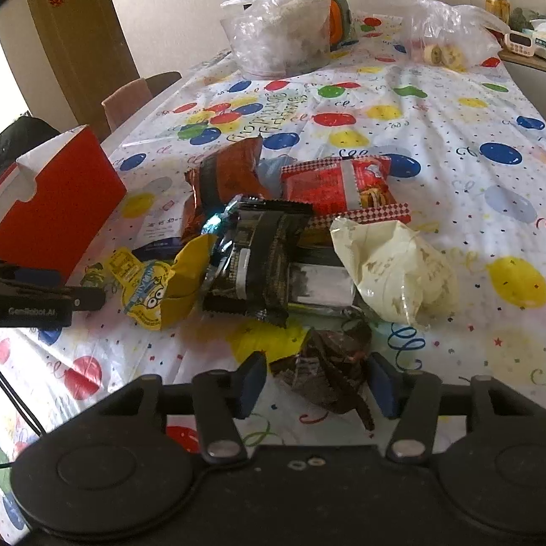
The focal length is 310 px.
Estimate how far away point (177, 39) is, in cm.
75.7
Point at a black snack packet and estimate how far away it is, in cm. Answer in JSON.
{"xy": [255, 251], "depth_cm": 16.2}
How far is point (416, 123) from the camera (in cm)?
29.9
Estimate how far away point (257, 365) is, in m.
0.11
